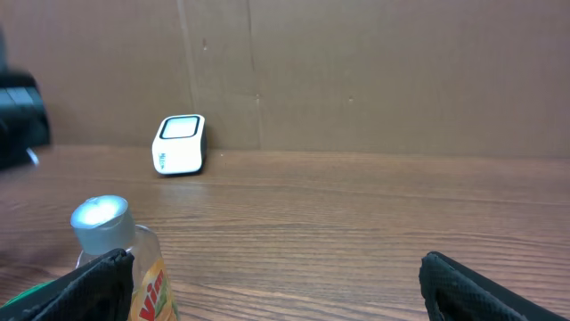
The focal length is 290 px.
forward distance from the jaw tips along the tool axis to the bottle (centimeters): 6.4
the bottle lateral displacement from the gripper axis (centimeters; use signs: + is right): -10.4
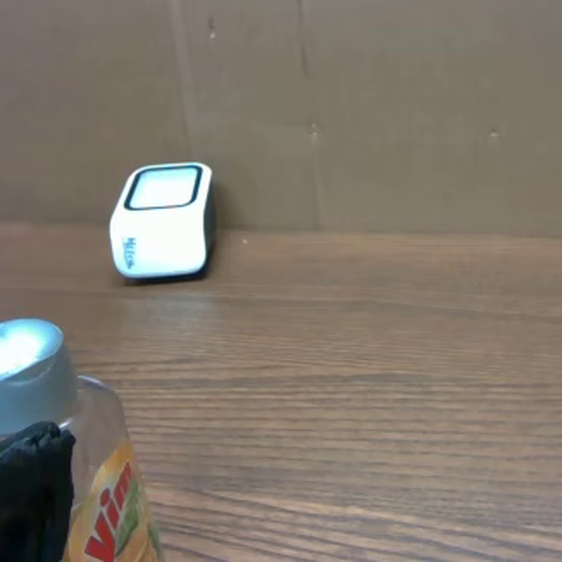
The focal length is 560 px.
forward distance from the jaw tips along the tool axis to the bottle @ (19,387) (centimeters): 6.4
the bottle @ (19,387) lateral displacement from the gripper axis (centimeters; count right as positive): -10.5
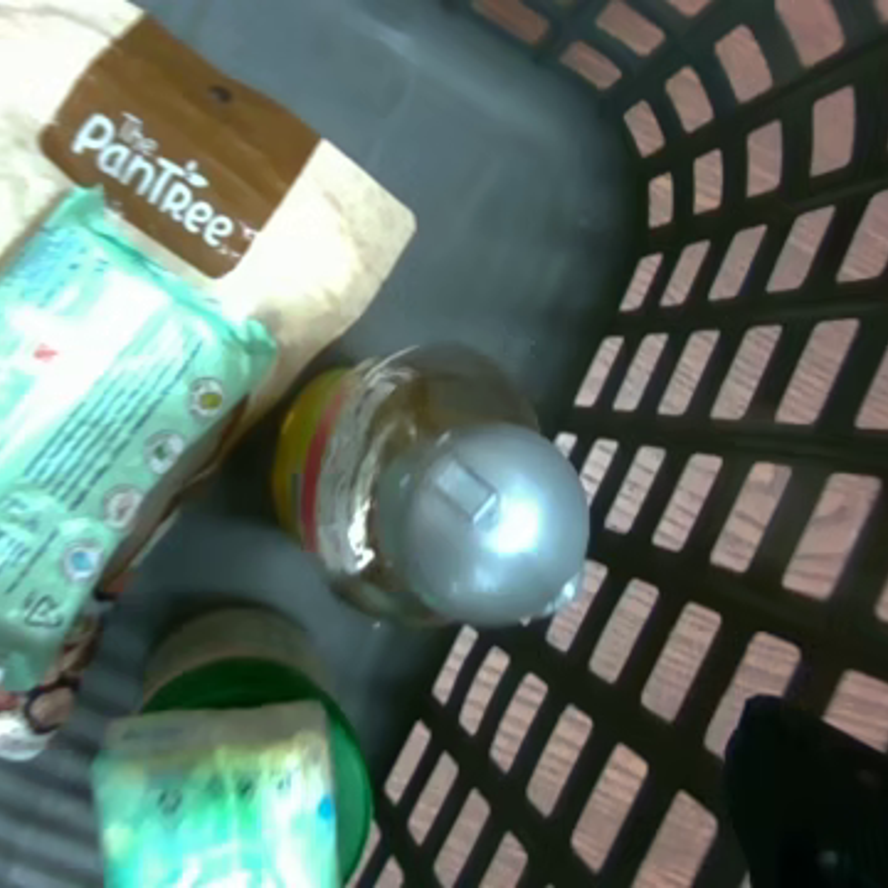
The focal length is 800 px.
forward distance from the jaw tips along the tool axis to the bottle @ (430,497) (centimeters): 3.3
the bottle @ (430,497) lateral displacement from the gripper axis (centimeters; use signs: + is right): +1.4
